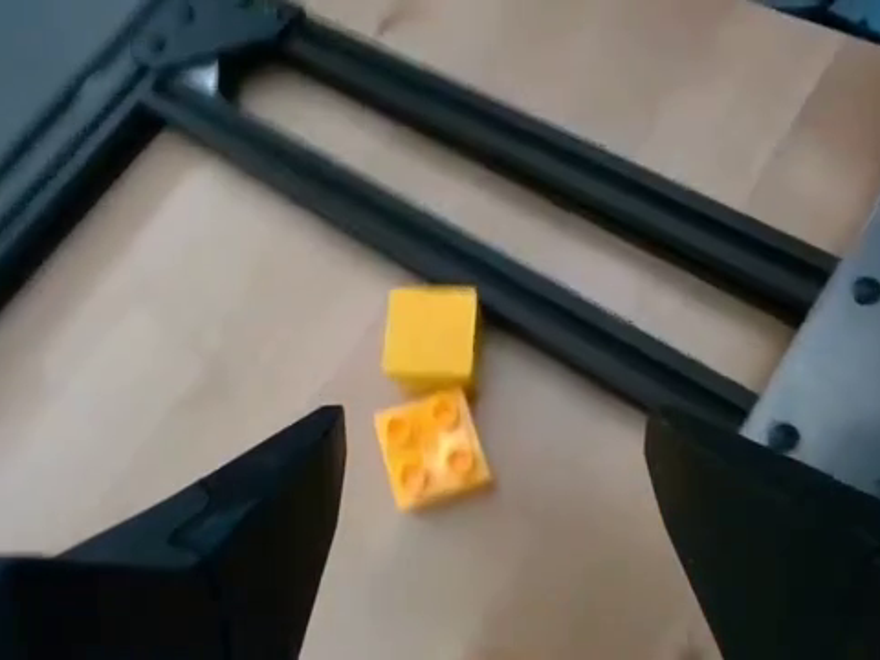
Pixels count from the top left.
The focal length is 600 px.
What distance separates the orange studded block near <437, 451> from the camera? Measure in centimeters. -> Approximately 20 centimeters
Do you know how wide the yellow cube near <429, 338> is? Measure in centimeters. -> Approximately 3 centimeters
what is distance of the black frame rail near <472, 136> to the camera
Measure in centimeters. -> Approximately 24 centimeters
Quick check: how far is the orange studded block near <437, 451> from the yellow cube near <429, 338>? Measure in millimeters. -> Approximately 38 millimeters
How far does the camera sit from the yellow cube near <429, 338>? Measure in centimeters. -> Approximately 20 centimeters
